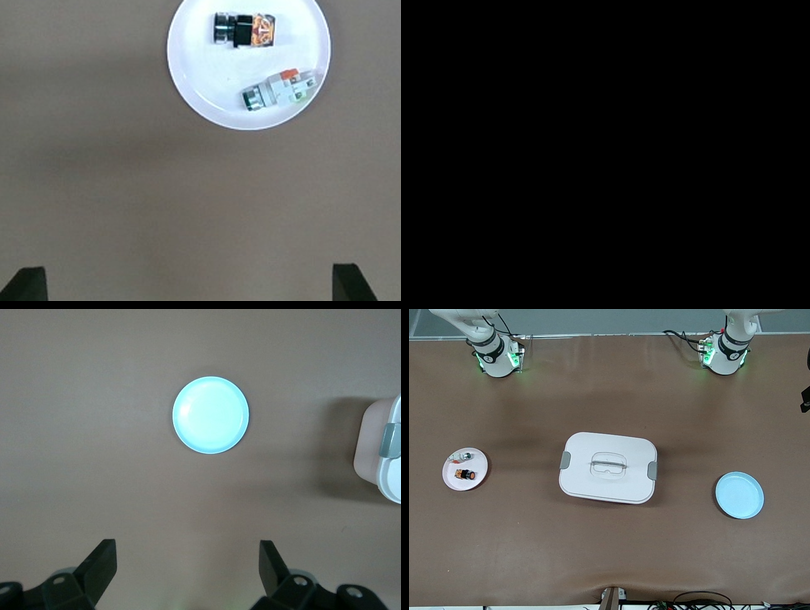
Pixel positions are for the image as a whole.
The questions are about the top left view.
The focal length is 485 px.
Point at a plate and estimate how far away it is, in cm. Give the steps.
Location: (206, 65)
Opposite edges: (168, 49), (330, 49)
Size in pixels = 330 − 168 = 162 px
True size ≈ 18.6 cm
Depth = focal length × true size ÷ size in pixels = 485 × 18.6 ÷ 162 = 55.7 cm
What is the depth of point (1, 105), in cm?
59.4
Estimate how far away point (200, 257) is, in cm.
63.4
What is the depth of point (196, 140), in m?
0.595
